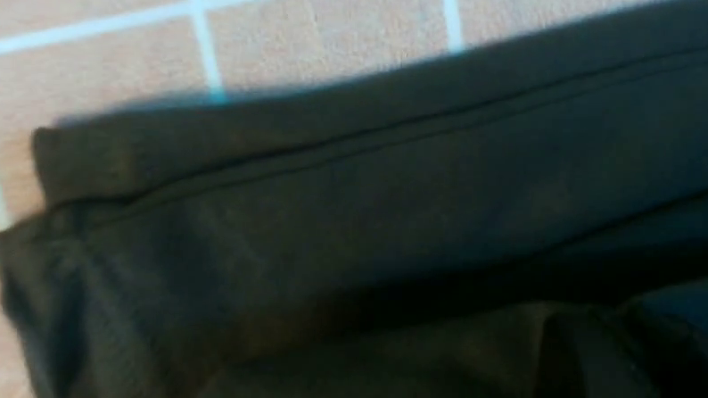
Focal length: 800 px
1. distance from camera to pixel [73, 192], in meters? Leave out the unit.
0.15
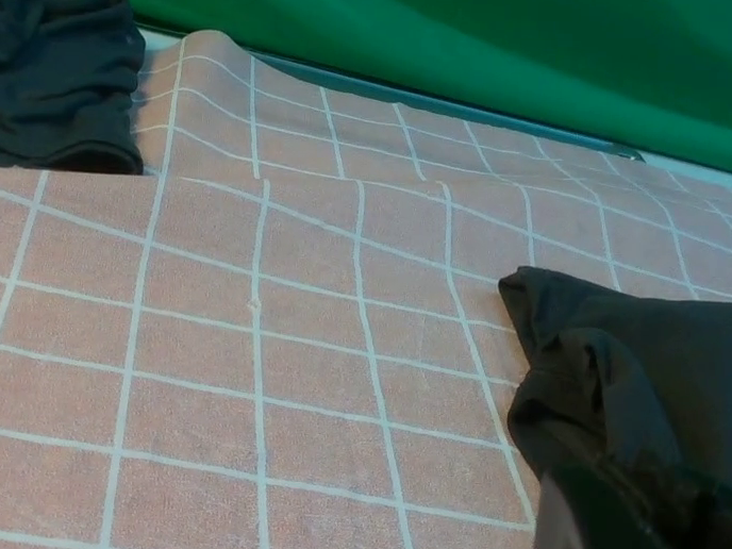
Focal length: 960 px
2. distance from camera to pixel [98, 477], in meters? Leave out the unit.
0.29
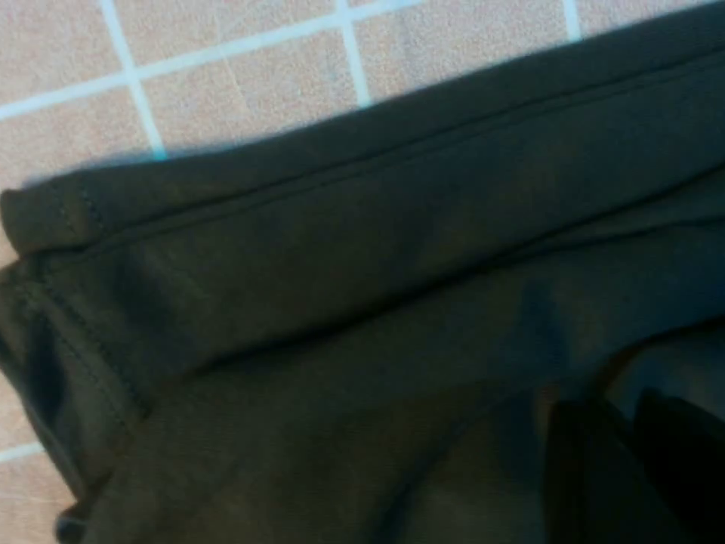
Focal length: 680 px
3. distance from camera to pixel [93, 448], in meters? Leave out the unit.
0.16
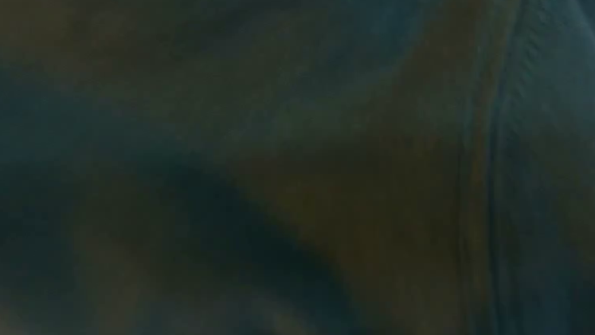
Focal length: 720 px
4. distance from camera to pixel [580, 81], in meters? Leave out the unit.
0.16
